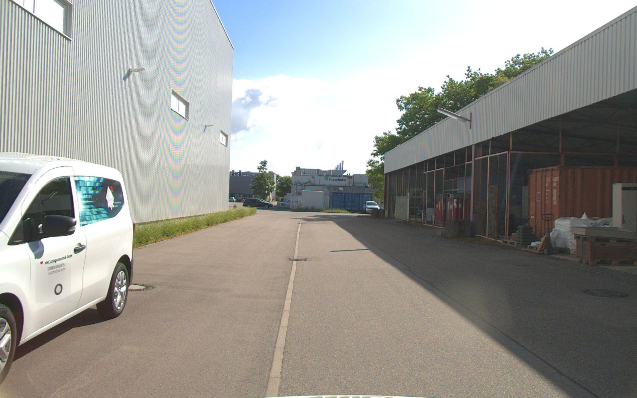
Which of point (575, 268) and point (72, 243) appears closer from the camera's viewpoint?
point (72, 243)

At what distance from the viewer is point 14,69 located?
12.9 metres

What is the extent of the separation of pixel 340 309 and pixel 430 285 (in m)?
2.57

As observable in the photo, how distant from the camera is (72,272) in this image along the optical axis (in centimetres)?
518

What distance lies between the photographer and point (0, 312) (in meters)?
4.02

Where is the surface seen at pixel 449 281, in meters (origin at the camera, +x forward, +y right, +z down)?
(10.18, 2.46, 1.47)

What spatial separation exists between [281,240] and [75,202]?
15522mm

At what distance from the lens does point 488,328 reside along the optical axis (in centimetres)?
641

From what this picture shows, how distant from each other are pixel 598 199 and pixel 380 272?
9614 millimetres

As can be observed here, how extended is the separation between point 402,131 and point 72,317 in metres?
51.0

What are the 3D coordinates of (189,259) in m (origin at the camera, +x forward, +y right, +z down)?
(13.11, -3.11, 1.39)

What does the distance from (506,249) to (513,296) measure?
8.94 m

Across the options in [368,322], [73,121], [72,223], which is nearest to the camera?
[72,223]

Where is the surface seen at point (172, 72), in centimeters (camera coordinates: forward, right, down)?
(2784, -751, -619)

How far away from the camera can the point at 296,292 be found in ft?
30.7

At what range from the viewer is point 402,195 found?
4219cm

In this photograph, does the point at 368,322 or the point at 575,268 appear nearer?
the point at 368,322

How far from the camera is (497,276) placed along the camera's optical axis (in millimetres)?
10852

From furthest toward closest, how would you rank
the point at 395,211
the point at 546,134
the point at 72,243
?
the point at 395,211 → the point at 546,134 → the point at 72,243

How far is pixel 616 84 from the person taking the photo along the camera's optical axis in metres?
12.6

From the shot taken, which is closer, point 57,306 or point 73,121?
point 57,306

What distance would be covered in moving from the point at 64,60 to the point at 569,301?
14.3 metres

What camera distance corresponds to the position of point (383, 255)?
15.1 metres
